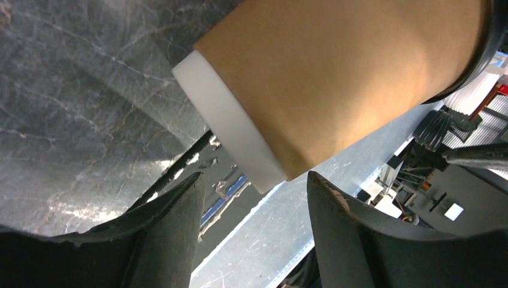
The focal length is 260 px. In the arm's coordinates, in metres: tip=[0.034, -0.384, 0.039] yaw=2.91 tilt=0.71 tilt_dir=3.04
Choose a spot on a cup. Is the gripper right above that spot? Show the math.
Cup: pixel (335, 84)
Going straight down, the gripper lands at: (222, 146)
Offset right in the picture ≈ 0.006 m
Offset up in the picture ≈ 0.075 m
Picture right, in the arm's axes = (cos(yaw), sin(yaw)) = (cos(2.91), sin(2.91)) = (-0.973, 0.230)
Picture up, in the arm's axes = (-sin(yaw), cos(yaw)) = (-0.230, -0.973)
Move = offset right × picture right + offset up × picture up = 0.006 × (-0.973, 0.230) + 0.075 × (-0.230, -0.973) = (-0.023, -0.072) m
Target = tip + move = (0.034, -0.384) + (-0.023, -0.072) = (0.011, -0.456) m
Distance to move = √((-0.023)² + (-0.072)²) = 0.076 m
Lined up (within 0.02 m)? 0.076 ≥ 0.02, so no
